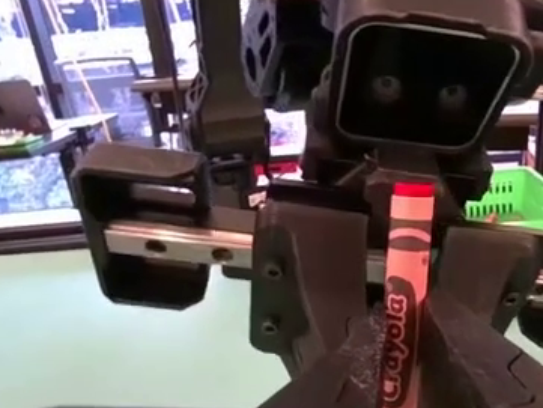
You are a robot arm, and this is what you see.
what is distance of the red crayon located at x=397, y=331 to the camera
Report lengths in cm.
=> around 9.0 centimeters
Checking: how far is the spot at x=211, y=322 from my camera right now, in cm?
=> around 39.5 centimeters
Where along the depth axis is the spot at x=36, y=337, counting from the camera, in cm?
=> around 41.4 centimeters
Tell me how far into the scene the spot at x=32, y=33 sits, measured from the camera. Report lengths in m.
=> around 3.095 meters
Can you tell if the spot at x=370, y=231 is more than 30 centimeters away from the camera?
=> no
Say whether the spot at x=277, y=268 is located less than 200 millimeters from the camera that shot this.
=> yes
